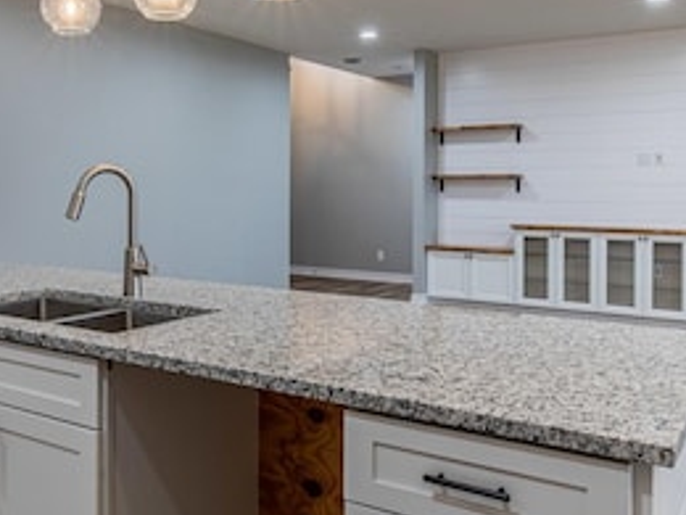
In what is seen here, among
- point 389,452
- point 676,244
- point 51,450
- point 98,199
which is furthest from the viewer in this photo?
point 676,244

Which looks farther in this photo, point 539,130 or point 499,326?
point 539,130

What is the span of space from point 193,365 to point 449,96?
719 cm

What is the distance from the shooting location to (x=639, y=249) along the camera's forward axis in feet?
23.9

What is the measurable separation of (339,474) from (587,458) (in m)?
1.09

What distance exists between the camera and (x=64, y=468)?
1.85 metres

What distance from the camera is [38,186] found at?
17.6ft

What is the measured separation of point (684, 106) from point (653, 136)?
35 centimetres

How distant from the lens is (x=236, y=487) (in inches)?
87.6

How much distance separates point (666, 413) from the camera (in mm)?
1391

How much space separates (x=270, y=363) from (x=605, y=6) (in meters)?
5.68

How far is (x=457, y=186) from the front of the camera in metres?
8.40

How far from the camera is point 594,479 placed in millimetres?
1293

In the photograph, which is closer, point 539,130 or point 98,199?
point 98,199

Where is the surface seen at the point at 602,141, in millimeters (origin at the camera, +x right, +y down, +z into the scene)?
(2353, -1104, 7722)

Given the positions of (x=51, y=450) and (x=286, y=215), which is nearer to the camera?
(x=51, y=450)

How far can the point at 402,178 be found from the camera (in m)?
10.1

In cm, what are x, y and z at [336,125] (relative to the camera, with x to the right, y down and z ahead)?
(-13, -176, 1051)

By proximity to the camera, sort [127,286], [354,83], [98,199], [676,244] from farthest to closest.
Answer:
[354,83] > [676,244] > [98,199] > [127,286]

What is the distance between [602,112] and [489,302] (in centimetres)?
207

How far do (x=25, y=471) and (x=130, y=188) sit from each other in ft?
2.91

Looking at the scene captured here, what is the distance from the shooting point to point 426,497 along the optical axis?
144cm

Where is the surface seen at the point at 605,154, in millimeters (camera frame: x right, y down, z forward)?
(2374, -981, 7728)
